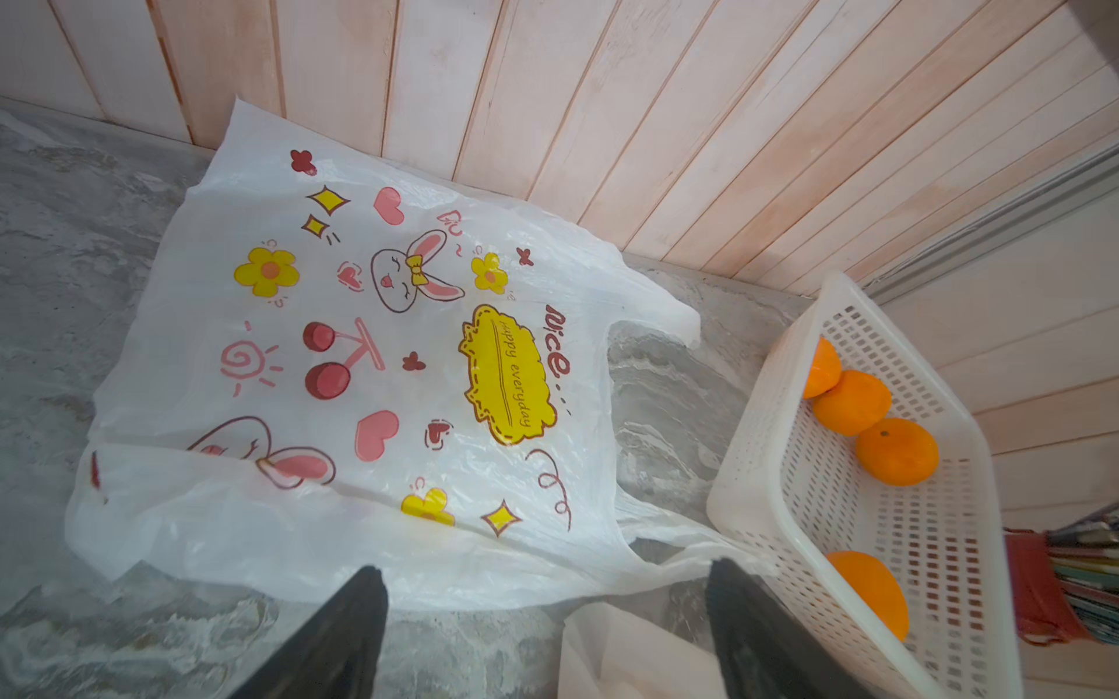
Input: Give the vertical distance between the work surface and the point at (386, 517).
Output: Its height is 0.026 m.
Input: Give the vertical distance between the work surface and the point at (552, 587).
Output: It's 0.016 m up.
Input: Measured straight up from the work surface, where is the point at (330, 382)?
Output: It's 0.024 m up.
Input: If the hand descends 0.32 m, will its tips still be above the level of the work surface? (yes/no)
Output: no
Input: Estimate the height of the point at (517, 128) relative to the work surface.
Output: Its height is 0.072 m.
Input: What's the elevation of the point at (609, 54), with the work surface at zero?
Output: It's 0.150 m up.
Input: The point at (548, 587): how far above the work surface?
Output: Its height is 0.016 m.
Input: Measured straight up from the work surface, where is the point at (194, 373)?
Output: It's 0.023 m up.
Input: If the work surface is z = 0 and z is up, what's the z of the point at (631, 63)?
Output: It's 0.151 m up.
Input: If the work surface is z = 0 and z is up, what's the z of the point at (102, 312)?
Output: Its height is 0.000 m.
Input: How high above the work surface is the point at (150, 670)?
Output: It's 0.000 m up.
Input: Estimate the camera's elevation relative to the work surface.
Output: The camera is at 0.283 m.
